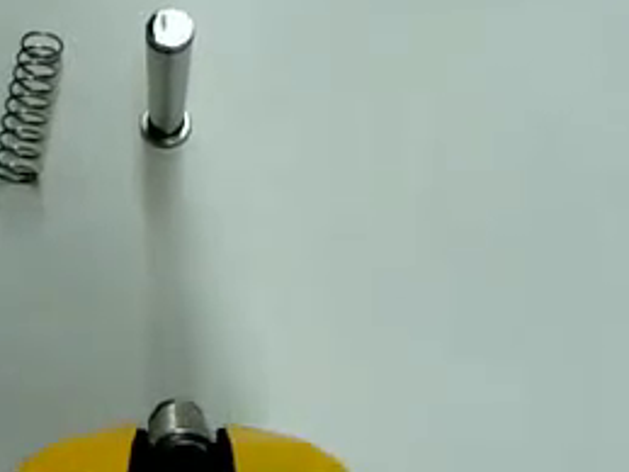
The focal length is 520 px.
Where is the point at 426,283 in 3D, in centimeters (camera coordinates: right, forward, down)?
(4.0, 17.9, 1.7)

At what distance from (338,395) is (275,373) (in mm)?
22

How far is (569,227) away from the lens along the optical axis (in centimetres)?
20.5

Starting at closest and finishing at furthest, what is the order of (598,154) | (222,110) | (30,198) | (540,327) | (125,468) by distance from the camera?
(125,468), (30,198), (222,110), (540,327), (598,154)

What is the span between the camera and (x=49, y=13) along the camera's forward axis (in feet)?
0.522

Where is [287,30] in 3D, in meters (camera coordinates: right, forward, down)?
(-0.008, 0.185, -0.078)

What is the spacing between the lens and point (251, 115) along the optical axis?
0.566ft

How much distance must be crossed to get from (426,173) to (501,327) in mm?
64

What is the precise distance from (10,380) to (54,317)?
25mm

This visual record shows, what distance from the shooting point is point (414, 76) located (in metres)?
0.197

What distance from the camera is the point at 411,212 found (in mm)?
183

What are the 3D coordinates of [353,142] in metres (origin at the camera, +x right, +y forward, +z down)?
(0.014, 0.182, -0.033)

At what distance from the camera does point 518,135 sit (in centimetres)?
20.7

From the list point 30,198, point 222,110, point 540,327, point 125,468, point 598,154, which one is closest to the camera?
point 125,468

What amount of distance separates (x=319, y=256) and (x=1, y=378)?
0.356 feet

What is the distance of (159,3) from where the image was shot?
0.172 metres

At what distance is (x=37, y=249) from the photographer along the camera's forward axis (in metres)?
0.142

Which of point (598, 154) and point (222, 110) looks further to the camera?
point (598, 154)

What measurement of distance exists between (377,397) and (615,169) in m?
0.165

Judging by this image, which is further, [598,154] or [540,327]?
[598,154]

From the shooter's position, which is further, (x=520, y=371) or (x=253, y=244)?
(x=520, y=371)

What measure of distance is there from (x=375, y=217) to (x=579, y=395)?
4.76 inches

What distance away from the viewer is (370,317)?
0.557 ft
